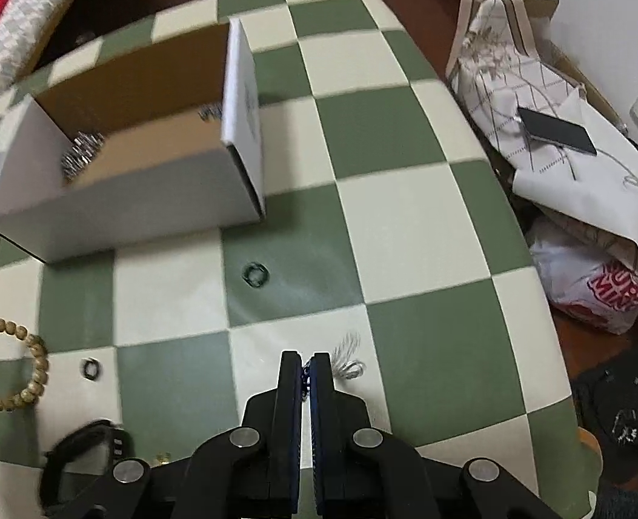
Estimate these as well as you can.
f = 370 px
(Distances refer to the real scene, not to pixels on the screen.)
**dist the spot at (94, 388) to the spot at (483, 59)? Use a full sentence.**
The straight-line distance between the spot at (94, 388) and the spot at (483, 59) is 759 millimetres.

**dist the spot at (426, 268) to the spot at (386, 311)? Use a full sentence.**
The straight-line distance between the spot at (426, 268) and the spot at (386, 311) is 34 millimetres.

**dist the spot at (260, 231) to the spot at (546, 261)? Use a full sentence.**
The straight-line distance between the spot at (260, 231) and the spot at (546, 261) is 558 millimetres.

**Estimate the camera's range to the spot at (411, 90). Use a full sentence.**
The estimated depth of the spot at (411, 90) from the camera is 260 millimetres.

